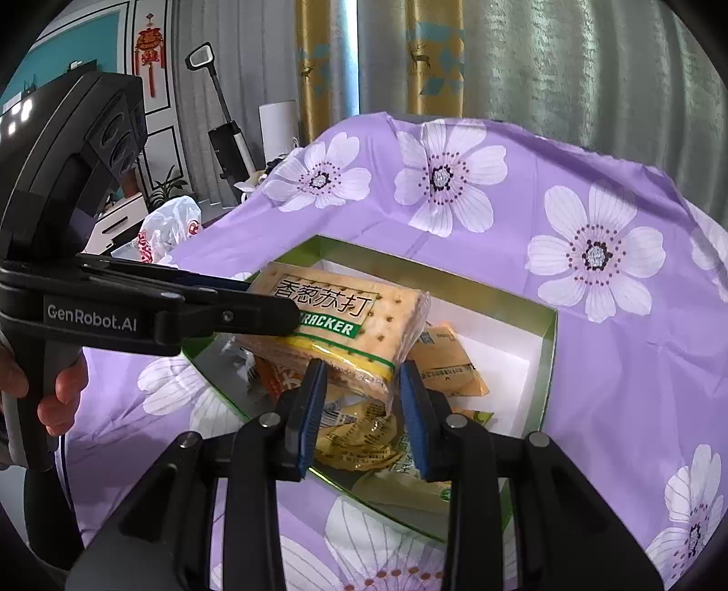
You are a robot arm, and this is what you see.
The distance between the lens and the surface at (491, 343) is 10 inches.
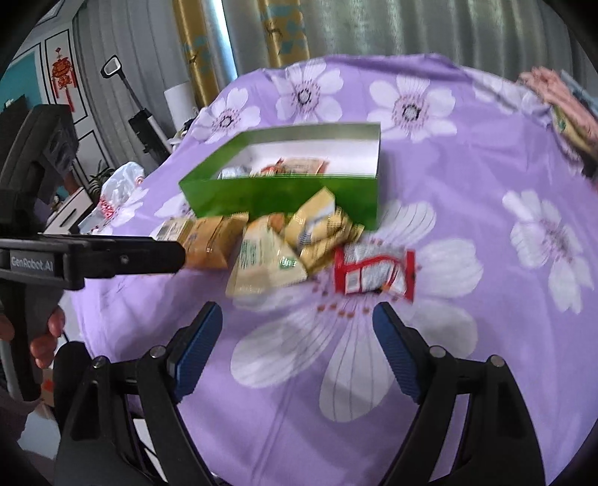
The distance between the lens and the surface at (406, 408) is 5 inches.
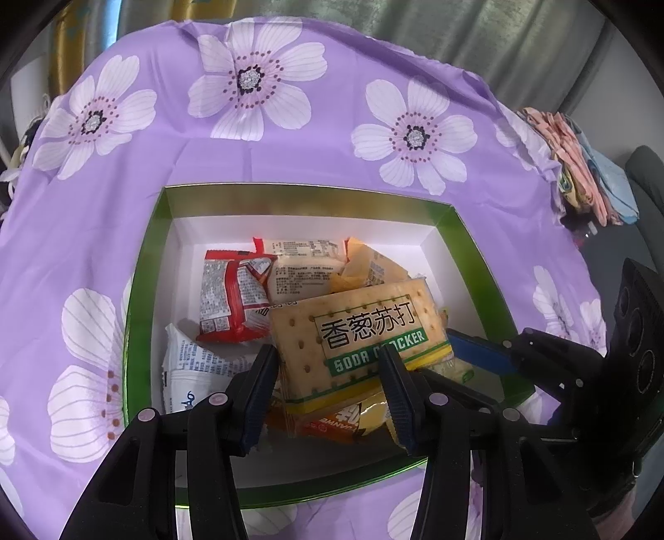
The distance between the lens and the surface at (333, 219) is 9 inches.
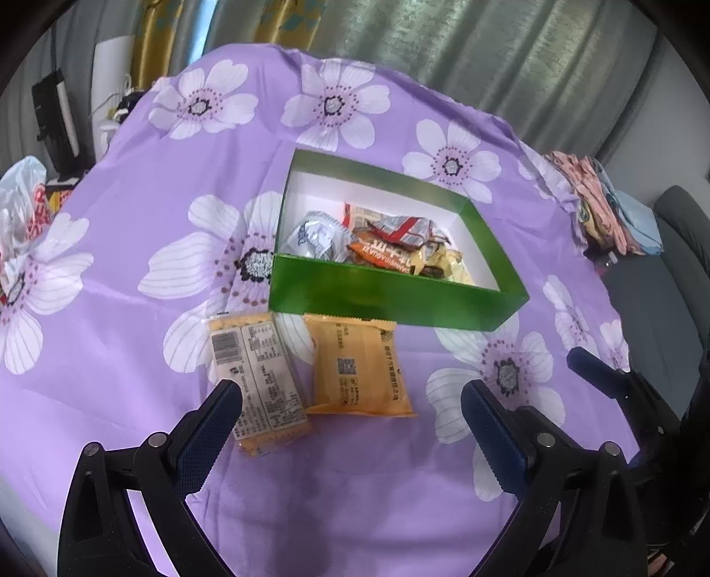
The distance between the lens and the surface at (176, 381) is 7 inches.
